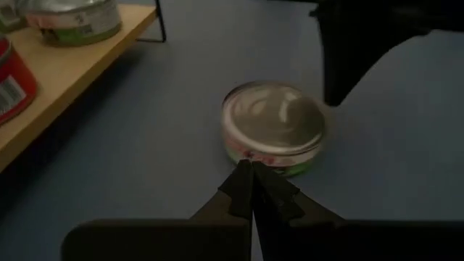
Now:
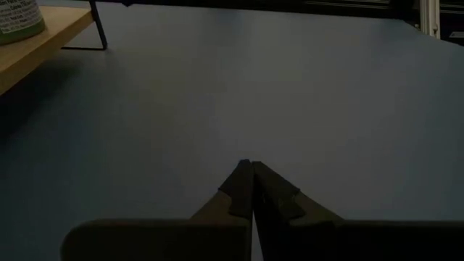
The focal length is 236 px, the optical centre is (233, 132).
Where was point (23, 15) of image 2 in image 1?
[108, 19]
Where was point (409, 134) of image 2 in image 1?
[440, 154]
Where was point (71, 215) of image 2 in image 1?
[131, 181]
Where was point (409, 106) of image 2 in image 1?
[452, 124]
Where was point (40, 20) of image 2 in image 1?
[119, 22]
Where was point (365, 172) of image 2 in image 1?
[377, 185]
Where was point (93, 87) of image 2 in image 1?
[152, 77]
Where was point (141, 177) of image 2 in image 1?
[181, 160]
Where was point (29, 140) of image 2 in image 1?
[105, 119]
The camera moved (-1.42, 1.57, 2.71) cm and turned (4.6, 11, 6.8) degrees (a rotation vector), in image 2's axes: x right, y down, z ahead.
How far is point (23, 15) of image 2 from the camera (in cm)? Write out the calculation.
Match in image 1: (108, 19)
Lens distortion: small
Corrected for the turn = (108, 19) rotated by (-4.6, -11, -6.8) degrees = (35, 48)
Disparity in y = 48 − 15 = 33 px
Pixels from centre = 48 − 132 = -84 px
Depth = (focal length × move down − pixels from centre × move ahead) / disparity = (236 × 1.57 − (-84) × 2.71) / 33 = (370.52 − (-227.64)) / 33 = 598.16 / 33 = 18.1 cm
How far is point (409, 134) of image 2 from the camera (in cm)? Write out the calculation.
Match in image 1: (440, 154)
Lens distortion: small
Corrected for the turn = (440, 154) rotated by (-4.6, -11, -6.8) degrees = (374, 150)
Disparity in x = 374 − 409 = -35 px
Pixels from centre = 374 − 233 = 141 px
Depth = (focal length × move right − pixels from centre × move ahead) / disparity = (236 × (-1.42) − 141 × 2.71) / (-35) = (-335.12 − 382.11) / (-35) = -717.23 / (-35) = 20.5 cm
